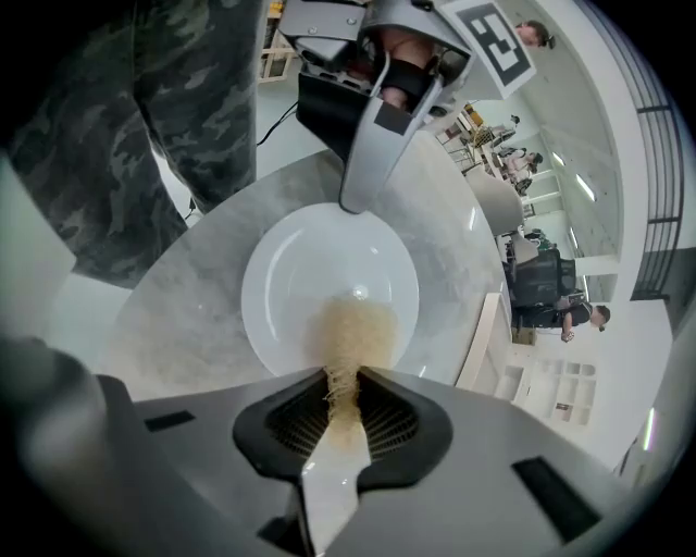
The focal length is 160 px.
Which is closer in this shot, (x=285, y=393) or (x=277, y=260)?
(x=285, y=393)

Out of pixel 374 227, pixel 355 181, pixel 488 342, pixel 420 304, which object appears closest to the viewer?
pixel 355 181

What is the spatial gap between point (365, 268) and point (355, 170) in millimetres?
75

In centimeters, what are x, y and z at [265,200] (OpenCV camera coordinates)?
(-6.1, -6.0, 10.7)

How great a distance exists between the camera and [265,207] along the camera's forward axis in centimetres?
10.7

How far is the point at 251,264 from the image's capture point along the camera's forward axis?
0.333 feet

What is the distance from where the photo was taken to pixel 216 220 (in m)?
0.091

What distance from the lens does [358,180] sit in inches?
3.80

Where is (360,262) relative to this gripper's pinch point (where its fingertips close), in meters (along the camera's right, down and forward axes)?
(0.017, -0.069, 0.029)

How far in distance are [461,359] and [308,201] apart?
0.298 metres

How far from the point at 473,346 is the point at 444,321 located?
0.331 ft

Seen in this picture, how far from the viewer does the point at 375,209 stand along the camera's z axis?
0.151 metres

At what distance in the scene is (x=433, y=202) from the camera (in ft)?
0.666

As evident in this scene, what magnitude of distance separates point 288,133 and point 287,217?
1292 millimetres

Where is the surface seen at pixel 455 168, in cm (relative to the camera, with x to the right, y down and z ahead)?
(22.6, -24.4, 27.4)

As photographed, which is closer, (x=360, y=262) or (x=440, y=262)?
(x=360, y=262)

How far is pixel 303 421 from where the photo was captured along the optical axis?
0.064 metres

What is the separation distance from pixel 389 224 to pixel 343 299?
90 millimetres

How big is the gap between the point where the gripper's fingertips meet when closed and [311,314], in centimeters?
3.8

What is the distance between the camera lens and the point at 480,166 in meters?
0.724

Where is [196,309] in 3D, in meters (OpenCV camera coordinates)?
(-0.098, 0.018, 0.083)

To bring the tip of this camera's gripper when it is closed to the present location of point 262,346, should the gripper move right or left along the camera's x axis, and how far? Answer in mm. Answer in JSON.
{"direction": "left", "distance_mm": 52}

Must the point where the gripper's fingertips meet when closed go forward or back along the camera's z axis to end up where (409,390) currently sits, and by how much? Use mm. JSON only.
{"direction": "back", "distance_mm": 41}

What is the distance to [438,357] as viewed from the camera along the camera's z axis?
0.613ft

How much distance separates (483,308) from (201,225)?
393mm

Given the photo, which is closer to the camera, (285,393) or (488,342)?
(285,393)

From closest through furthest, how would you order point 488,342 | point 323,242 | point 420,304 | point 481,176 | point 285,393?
point 285,393, point 323,242, point 420,304, point 488,342, point 481,176
